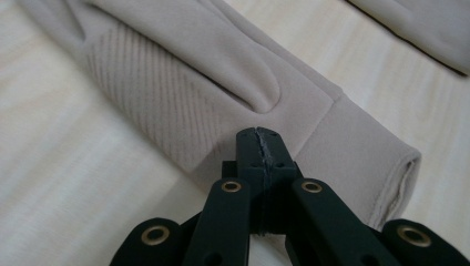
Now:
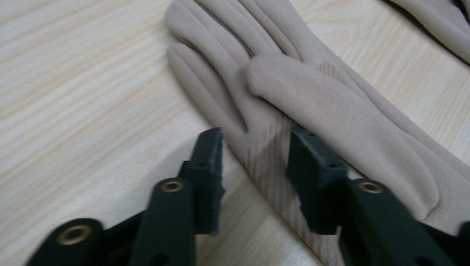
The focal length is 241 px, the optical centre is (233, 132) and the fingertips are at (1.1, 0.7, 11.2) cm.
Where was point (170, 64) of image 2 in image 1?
[18, 1]
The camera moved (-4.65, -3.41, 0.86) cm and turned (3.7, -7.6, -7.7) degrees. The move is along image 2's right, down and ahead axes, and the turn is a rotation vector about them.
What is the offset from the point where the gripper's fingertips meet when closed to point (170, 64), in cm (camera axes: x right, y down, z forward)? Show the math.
Match in image 1: (18, 1)
Lens distortion: small
Without the rotation = (18, 1) rotated by (-3.7, 7.6, 7.7) degrees = (91, 9)
Disparity in x = 91 - 170 = -79 px
Pixels from centre = 91 - 233 = -142 px
Depth = (focal length * move right - pixels from centre * move ahead) / disparity = (241 * (-4.65) - (-142) * 0.86) / (-79) = (-1120.65 - (-122.12)) / (-79) = -998.53 / (-79) = 12.6 cm
Right of the camera = (x - centre x) * depth / focal length = (170 - 233) * 12.6 / 241 = -3.3 cm
Down from the camera = (y - centre y) * depth / focal length = (64 - 132) * 12.6 / 241 = -3.6 cm
Offset = (right, down, depth) - fingertips = (-3.3, -3.6, 12.6) - (1.1, 0.7, 11.2) = (-4.4, -4.3, 1.4) cm
Would closing now pinch that exact spot? no
